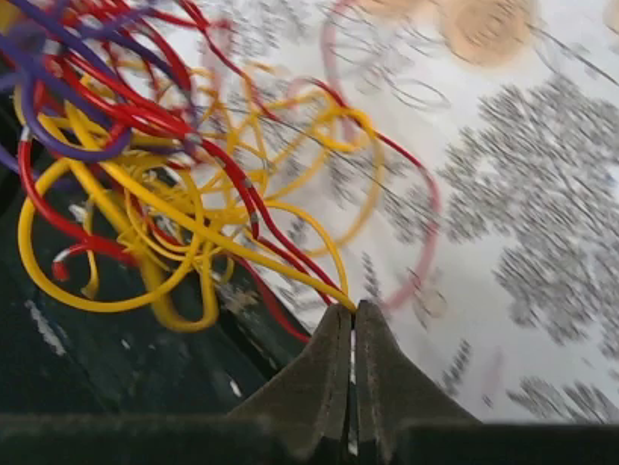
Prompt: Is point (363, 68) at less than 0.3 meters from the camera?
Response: yes

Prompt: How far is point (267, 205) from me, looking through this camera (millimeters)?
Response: Around 215 millimeters.

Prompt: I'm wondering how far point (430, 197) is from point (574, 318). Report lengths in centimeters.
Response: It's about 5.7 centimeters.

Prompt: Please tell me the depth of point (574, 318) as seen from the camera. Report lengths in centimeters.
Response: 16.3 centimeters or so.

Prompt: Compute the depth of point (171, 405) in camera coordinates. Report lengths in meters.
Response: 0.235 meters, roughly.

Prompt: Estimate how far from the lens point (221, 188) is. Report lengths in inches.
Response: About 8.5 inches.

